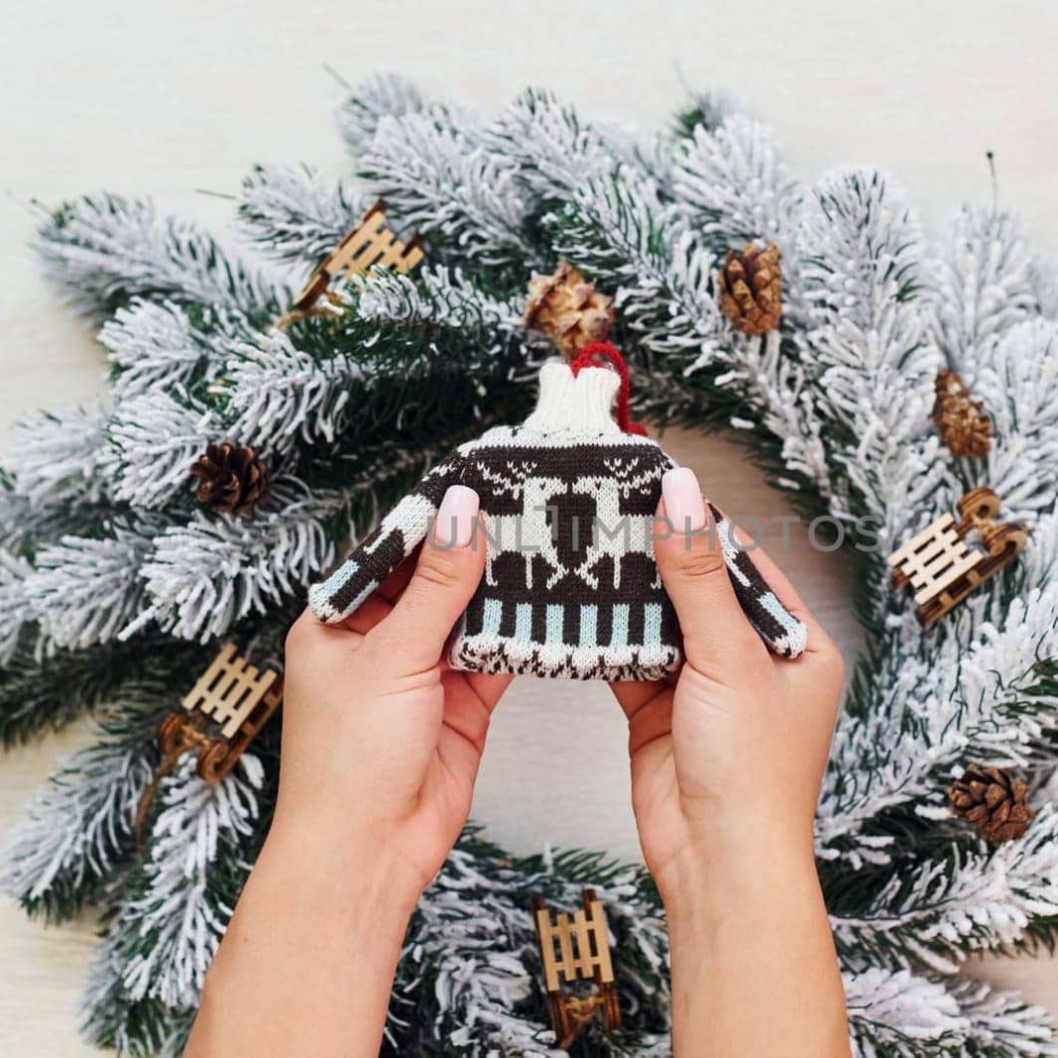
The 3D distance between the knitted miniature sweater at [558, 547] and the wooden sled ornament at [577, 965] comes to 16.0 centimeters.
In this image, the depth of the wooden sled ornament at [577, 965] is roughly 44.3 centimeters.
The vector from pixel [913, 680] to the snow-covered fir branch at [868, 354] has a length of 12.0 centimeters.
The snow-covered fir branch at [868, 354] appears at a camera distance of 44.3 centimeters.
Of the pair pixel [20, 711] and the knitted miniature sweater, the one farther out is pixel [20, 711].
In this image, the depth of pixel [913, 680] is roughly 44.8 centimeters.
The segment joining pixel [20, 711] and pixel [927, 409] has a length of 37.4 centimeters.
